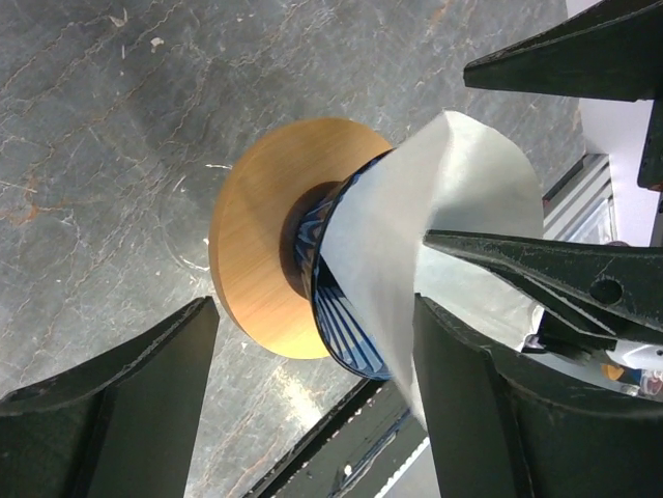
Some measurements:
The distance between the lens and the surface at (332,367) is 17.1 inches.
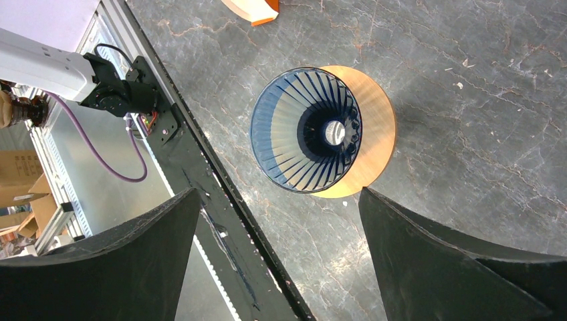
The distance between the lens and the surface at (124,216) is 27.0 inches.
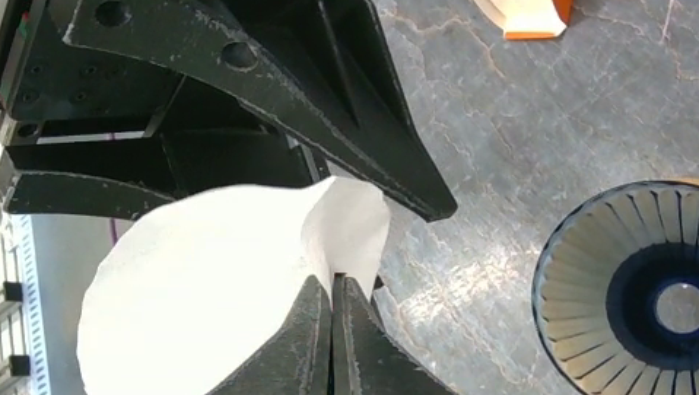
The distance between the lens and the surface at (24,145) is 7.0 inches.
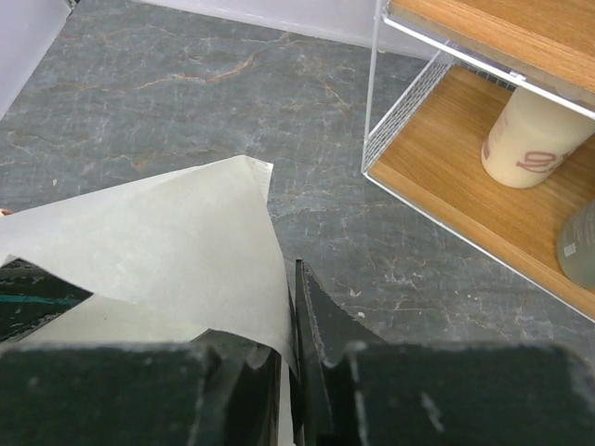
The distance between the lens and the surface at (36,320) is 4.6 inches.
